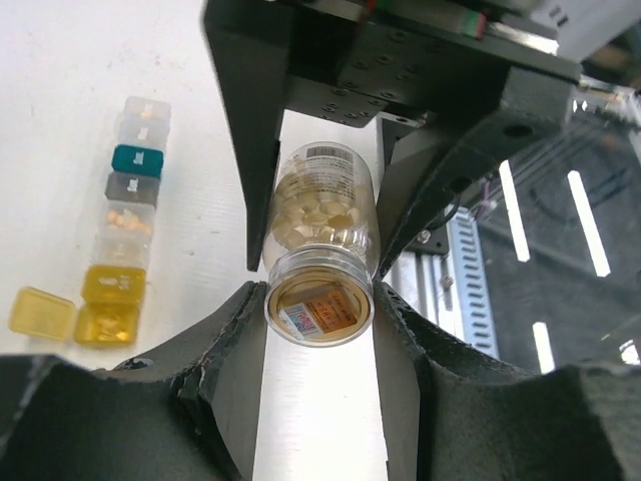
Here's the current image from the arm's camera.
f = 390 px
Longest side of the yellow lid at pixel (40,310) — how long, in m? Looks like 0.04 meters.
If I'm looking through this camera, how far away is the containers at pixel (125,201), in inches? Close to 13 inches.
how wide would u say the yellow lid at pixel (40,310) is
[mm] Around 28 millimeters across.
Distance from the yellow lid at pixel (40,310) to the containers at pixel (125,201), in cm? Roughly 11 centimeters.
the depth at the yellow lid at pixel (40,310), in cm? 25 centimeters.
